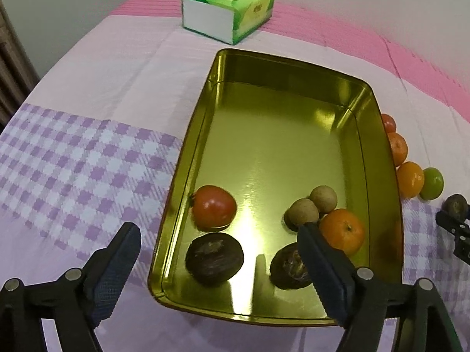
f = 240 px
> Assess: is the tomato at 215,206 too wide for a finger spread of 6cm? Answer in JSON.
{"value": false}
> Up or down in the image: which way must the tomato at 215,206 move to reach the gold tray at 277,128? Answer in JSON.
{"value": "up"}
